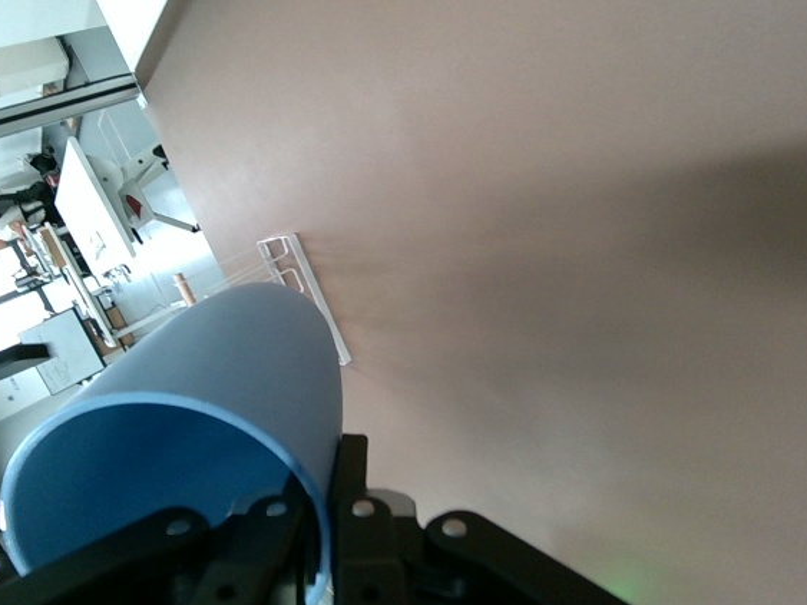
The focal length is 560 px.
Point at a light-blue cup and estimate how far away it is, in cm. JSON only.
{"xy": [221, 406], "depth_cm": 11.4}
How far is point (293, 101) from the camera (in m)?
0.702
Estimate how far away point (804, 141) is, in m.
0.302
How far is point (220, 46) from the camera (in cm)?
79.2
